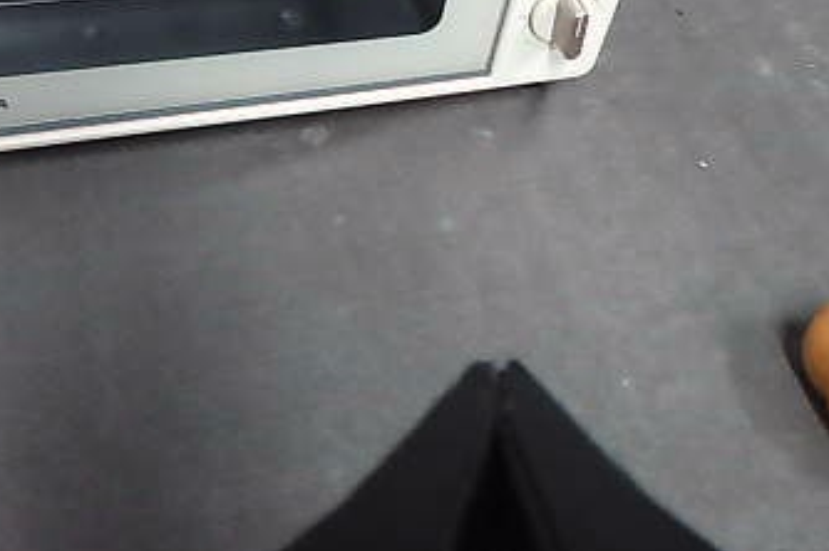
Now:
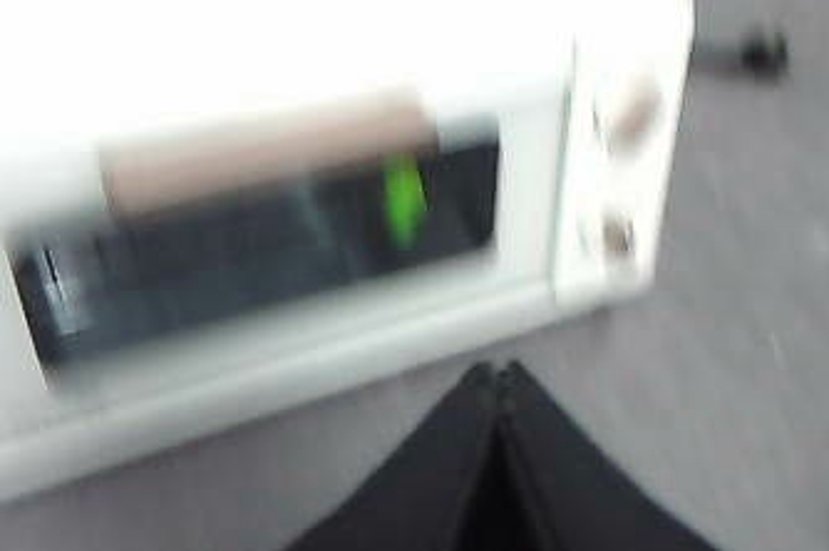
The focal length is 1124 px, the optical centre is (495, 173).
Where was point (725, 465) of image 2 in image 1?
[635, 264]
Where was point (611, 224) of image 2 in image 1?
[564, 11]
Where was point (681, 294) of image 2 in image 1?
[620, 92]
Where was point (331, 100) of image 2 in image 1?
out of view
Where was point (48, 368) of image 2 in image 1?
out of view
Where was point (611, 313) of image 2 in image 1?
[545, 105]
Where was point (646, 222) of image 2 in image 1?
[599, 15]
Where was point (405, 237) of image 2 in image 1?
out of view
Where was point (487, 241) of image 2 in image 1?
[433, 5]
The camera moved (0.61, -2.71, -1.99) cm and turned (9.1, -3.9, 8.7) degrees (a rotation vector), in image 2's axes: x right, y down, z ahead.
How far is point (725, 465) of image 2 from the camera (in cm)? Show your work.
In image 1: (635, 264)
Lens distortion: small
Without the rotation = (635, 264) rotated by (-9.1, 3.9, -8.7) degrees = (744, 420)
Shift in y = 420 - 465 = -45 px
Pixels from centre = 420 - 173 = 247 px
Depth = (focal length · move down - pixels from centre · move ahead) / shift = (1124 · (-2.71) - 247 · (-1.99)) / (-45) = (-3046.04 - (-491.53)) / (-45) = -2554.51 / (-45) = 56.8 cm
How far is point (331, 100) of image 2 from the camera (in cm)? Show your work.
In image 1: out of view, so can't triangulate
Depth ≈ 47.7 cm
